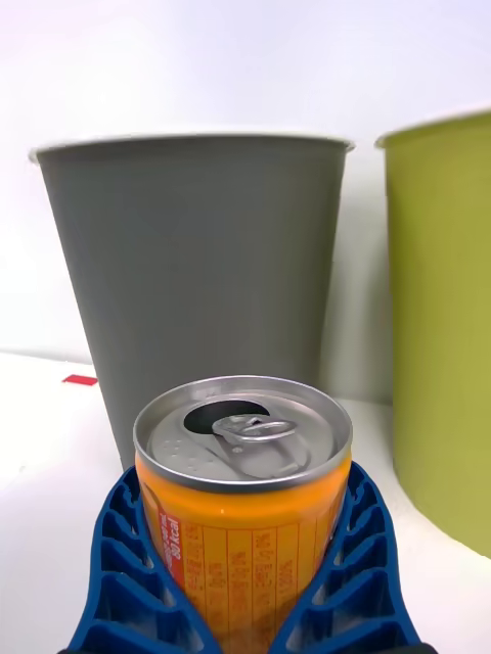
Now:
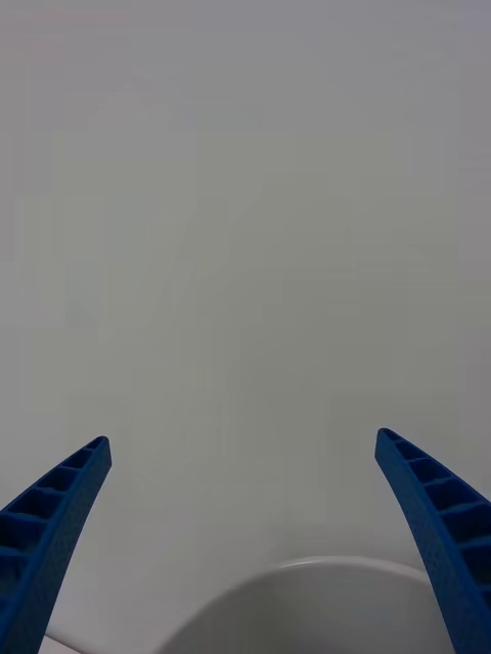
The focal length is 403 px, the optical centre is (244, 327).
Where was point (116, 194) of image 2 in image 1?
out of view
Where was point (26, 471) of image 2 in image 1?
out of view
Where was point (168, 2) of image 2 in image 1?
out of view
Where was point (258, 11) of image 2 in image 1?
out of view
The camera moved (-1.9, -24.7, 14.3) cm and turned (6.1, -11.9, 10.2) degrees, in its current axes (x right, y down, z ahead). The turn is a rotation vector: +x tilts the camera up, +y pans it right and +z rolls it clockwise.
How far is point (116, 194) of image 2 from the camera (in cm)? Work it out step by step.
In image 1: out of view, so can't triangulate
Estimated depth ≈ 26.0 cm
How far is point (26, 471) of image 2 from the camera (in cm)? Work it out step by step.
In image 1: out of view, so can't triangulate
Estimated depth ≈ 40.4 cm
